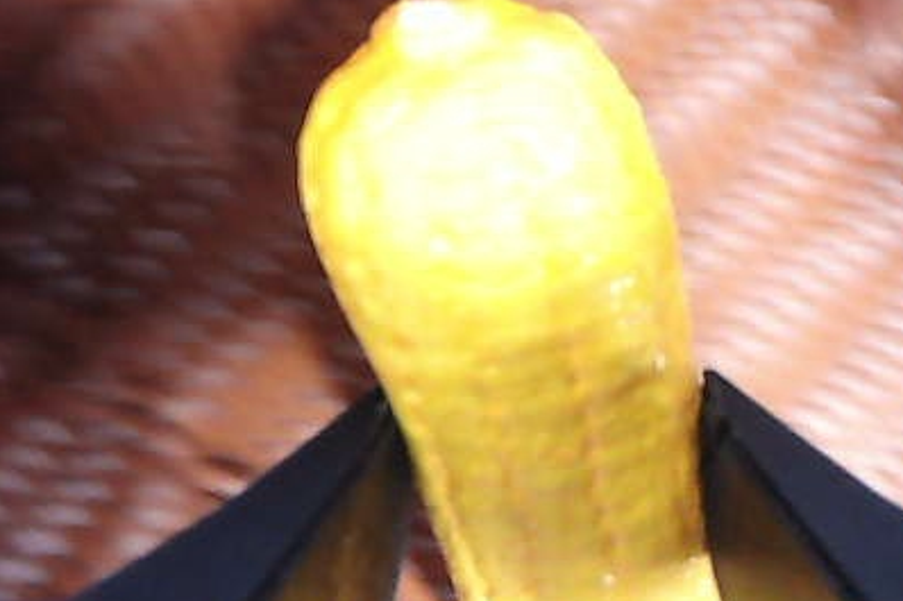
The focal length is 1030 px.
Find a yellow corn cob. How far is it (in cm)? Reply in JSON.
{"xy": [507, 311], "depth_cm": 12.5}
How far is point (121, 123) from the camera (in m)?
0.155
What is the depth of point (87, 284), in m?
0.159
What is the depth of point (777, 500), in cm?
12.2
